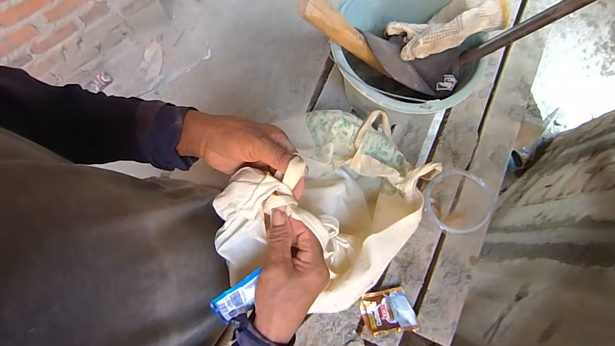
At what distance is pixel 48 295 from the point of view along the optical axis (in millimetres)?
184

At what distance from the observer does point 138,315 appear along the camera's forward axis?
24.7cm

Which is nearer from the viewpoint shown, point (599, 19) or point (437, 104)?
point (437, 104)

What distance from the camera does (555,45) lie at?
1.648 meters

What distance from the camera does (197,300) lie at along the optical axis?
0.335 meters

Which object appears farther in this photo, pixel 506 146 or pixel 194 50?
pixel 194 50

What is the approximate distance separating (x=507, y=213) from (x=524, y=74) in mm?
719

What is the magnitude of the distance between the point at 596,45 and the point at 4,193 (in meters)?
2.425

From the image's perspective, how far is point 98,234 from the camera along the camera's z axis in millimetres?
230

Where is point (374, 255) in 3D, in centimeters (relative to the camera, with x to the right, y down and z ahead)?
(8.4, 10.2, 37.5)

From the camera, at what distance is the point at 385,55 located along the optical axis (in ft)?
1.533

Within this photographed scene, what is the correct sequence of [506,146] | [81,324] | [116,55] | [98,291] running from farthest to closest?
[116,55], [506,146], [98,291], [81,324]

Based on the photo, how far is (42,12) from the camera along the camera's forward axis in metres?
1.192

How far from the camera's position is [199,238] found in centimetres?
38.9

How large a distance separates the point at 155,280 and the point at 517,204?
131.8cm

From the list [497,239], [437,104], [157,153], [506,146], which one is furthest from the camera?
[497,239]

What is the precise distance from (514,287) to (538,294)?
0.082m

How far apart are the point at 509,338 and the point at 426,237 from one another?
13.08 inches

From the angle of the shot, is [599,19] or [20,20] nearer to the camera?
[20,20]

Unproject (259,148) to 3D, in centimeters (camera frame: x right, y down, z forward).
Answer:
(-5.2, -2.7, 32.7)

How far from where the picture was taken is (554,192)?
1064 millimetres

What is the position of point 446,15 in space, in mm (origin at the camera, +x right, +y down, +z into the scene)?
(233, -265, 508)

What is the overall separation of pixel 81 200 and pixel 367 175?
37.5cm
